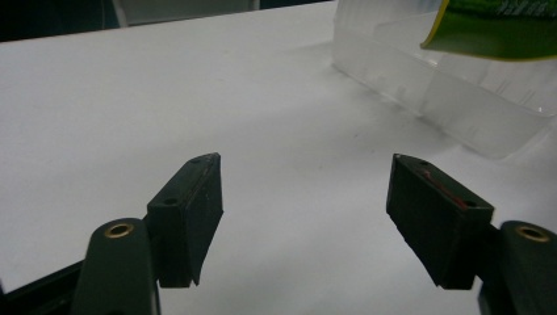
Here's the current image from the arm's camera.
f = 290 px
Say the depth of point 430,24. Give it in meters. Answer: around 0.335 meters
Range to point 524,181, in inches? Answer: around 8.9 inches
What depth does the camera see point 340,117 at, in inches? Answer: around 10.7 inches
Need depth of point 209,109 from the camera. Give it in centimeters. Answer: around 26.6 centimeters
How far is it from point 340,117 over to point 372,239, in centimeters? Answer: around 12.8 centimeters
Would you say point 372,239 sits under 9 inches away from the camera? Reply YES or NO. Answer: YES
